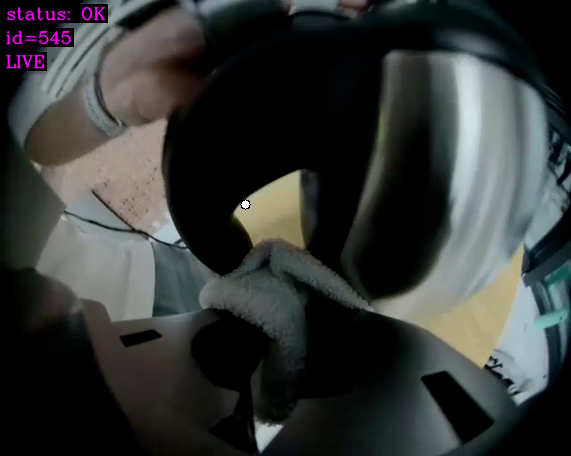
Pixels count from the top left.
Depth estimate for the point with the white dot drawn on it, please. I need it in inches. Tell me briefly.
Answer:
Roughly 15.0 inches from the viewpoint.
